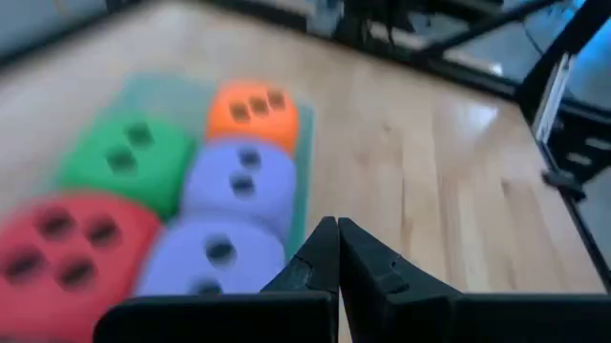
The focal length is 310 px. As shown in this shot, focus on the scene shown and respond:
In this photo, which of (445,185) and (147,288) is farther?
(445,185)

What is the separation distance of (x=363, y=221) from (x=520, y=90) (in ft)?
1.54

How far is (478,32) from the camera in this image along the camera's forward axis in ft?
1.72

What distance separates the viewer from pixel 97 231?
164 millimetres

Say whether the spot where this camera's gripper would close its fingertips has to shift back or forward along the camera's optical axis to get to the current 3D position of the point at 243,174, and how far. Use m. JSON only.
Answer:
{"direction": "forward", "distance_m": 0.087}

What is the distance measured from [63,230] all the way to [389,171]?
0.32 m

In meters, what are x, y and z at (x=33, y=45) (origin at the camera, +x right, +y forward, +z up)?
(-0.343, 0.383, 0.163)

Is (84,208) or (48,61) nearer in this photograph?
(84,208)

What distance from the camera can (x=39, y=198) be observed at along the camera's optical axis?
262 mm

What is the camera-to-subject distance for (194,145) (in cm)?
22.5

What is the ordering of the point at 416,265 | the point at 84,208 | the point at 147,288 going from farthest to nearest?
the point at 416,265 > the point at 84,208 > the point at 147,288

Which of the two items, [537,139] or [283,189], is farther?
[537,139]

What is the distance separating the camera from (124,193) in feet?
0.61

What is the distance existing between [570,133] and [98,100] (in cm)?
79.0

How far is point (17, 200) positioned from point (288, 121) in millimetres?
238

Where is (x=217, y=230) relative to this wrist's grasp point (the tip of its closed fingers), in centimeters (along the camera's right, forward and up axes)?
(-5.8, 5.3, -1.0)

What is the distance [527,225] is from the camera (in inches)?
14.42

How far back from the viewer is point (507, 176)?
42.4 centimetres

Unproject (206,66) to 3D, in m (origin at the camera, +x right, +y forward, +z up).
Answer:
(-0.150, 0.454, 0.161)

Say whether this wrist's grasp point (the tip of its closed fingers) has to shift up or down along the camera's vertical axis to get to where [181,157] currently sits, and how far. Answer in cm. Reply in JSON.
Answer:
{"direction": "up", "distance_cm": 3.1}

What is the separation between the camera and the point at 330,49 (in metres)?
0.57

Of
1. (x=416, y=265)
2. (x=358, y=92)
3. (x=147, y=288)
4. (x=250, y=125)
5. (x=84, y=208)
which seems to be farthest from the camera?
(x=358, y=92)

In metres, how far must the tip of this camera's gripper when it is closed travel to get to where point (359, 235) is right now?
0.02

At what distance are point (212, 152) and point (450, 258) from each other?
0.25m

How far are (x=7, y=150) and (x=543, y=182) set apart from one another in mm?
634

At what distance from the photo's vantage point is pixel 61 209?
165mm

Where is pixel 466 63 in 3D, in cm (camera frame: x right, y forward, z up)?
(32.5, 63.1, 23.0)
